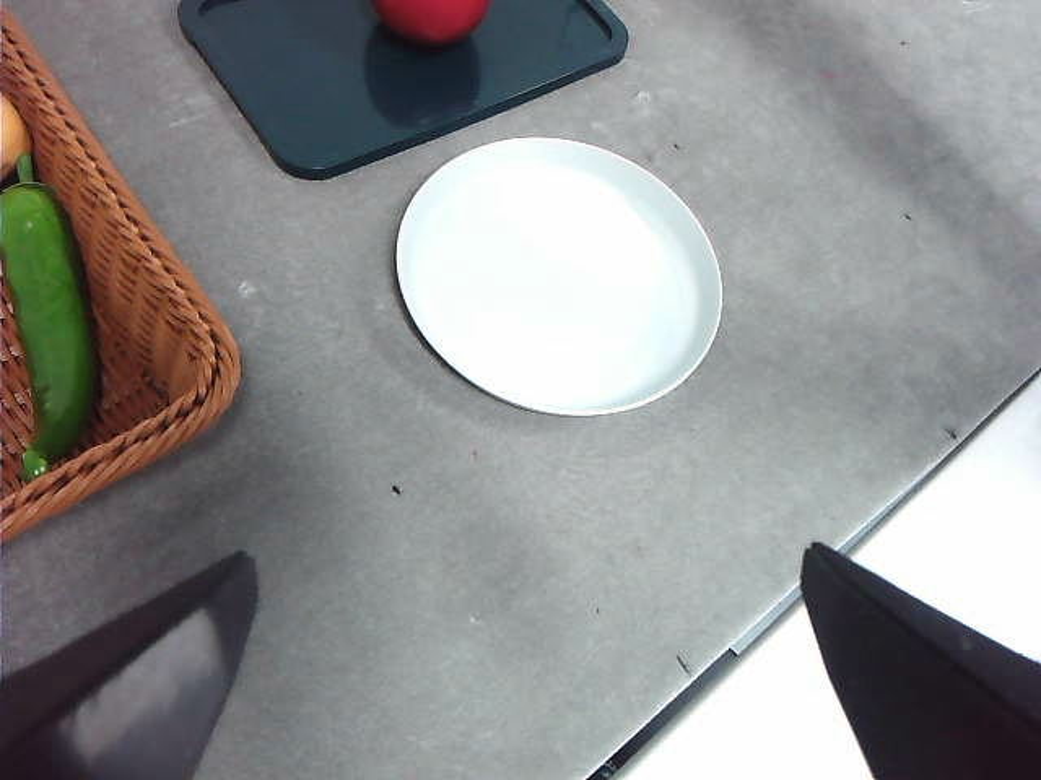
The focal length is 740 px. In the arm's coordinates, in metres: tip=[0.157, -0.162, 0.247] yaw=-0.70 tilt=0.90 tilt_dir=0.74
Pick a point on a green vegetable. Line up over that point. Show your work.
Green vegetable: at (38, 242)
Where the gripper would land: (455, 730)
Error right in the image: about -0.201 m
Error up in the image: about 0.195 m
Image right, in the arm's axes = (cos(yaw), sin(yaw)) = (cos(-0.70), sin(-0.70)) = (0.765, -0.644)
Image up, in the arm's axes = (-sin(yaw), cos(yaw)) = (0.644, 0.765)
Move = error right * image right + error up * image up = -0.201 * (0.765, -0.644) + 0.195 * (0.644, 0.765) = (-0.028, 0.279) m
Target = tip + move = (0.157, -0.162) + (-0.028, 0.279) = (0.129, 0.117) m
Length of the move = sqrt((-0.028)^2 + 0.279^2) = 0.280 m
Already lined up (within 0.02 m)? 0.280 >= 0.02, so no
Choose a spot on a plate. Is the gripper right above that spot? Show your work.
Plate: at (558, 275)
Where the gripper would land: (455, 730)
Error right in the image: about 0.048 m
Error up in the image: about 0.241 m
Image right, in the arm's axes = (cos(yaw), sin(yaw)) = (cos(-0.70), sin(-0.70)) = (0.765, -0.644)
Image up, in the arm's axes = (-sin(yaw), cos(yaw)) = (0.644, 0.765)
Move = error right * image right + error up * image up = 0.048 * (0.765, -0.644) + 0.241 * (0.644, 0.765) = (0.192, 0.153) m
Target = tip + move = (0.157, -0.162) + (0.192, 0.153) = (0.349, -0.009) m
Length of the move = sqrt(0.192^2 + 0.153^2) = 0.246 m
Lined up (within 0.02 m)? 0.246 >= 0.02, so no
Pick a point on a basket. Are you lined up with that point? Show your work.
Basket: at (171, 372)
Where the gripper would land: (455, 730)
Error right in the image: about -0.136 m
Error up in the image: about 0.141 m
Image right, in the arm's axes = (cos(yaw), sin(yaw)) = (cos(-0.70), sin(-0.70)) = (0.765, -0.644)
Image up, in the arm's axes = (-sin(yaw), cos(yaw)) = (0.644, 0.765)
Move = error right * image right + error up * image up = -0.136 * (0.765, -0.644) + 0.141 * (0.644, 0.765) = (-0.013, 0.195) m
Target = tip + move = (0.157, -0.162) + (-0.013, 0.195) = (0.144, 0.033) m
Length of the move = sqrt((-0.013)^2 + 0.195^2) = 0.195 m
Lined up (within 0.02 m)? 0.195 >= 0.02, so no
